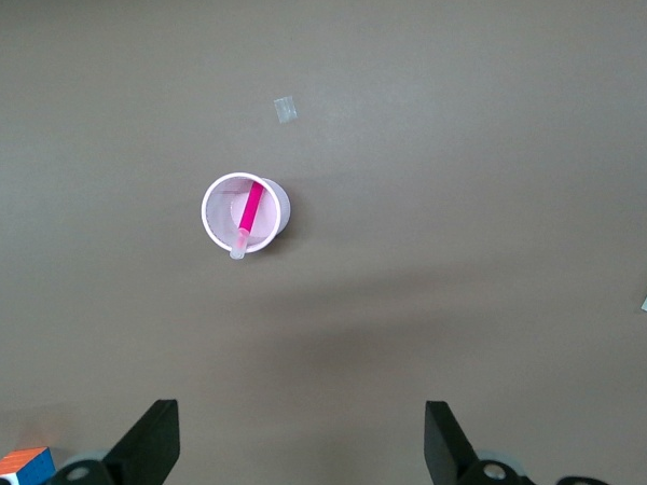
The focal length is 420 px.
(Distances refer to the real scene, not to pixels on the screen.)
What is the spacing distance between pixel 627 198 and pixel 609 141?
7.7cm

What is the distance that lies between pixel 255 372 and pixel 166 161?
317 millimetres

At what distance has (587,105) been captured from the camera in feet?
1.689

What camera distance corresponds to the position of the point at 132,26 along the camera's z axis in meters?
0.543

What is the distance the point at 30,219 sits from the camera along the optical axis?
588mm

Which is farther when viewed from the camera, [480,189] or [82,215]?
[82,215]

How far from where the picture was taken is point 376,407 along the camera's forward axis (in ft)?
1.929

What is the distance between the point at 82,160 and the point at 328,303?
38.7 cm

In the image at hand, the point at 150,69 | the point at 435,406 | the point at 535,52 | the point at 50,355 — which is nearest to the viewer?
the point at 435,406

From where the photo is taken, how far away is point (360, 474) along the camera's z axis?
0.604 m

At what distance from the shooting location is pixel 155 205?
573 millimetres

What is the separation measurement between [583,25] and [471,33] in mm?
133

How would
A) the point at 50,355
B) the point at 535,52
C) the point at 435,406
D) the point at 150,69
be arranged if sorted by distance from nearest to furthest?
the point at 435,406 < the point at 535,52 < the point at 150,69 < the point at 50,355

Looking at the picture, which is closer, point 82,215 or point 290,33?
point 290,33

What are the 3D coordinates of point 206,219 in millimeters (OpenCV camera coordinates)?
(-132, -26, 476)

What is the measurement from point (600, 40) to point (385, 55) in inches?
10.21

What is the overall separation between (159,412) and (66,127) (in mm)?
560

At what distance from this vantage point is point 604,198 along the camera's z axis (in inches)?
20.78

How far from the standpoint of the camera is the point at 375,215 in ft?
1.813

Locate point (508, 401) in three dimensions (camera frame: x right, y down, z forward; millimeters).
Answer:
(259, 223, 573)

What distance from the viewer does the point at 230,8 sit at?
531 mm

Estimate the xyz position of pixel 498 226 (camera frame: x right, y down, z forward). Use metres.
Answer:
(0.229, -0.020, 0.543)

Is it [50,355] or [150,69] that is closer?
[150,69]
